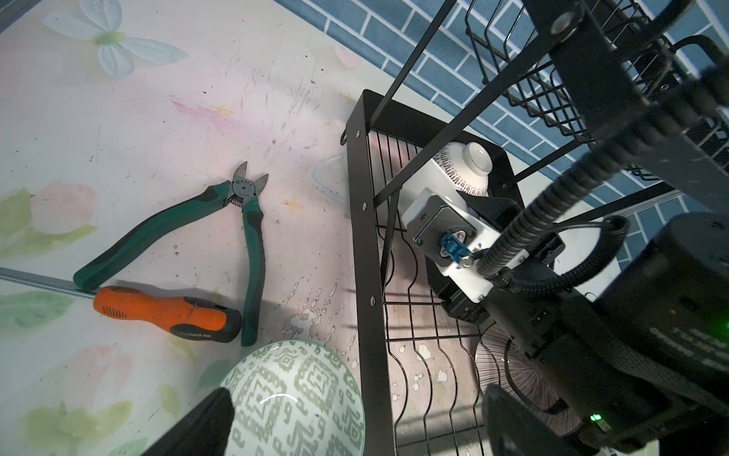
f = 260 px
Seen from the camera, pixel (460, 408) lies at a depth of 12 inches.
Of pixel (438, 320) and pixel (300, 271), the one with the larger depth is pixel (438, 320).
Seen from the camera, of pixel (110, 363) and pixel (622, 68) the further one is pixel (110, 363).
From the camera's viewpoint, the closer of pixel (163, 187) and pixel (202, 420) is pixel (202, 420).
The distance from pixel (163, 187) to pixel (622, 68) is 13 inches.
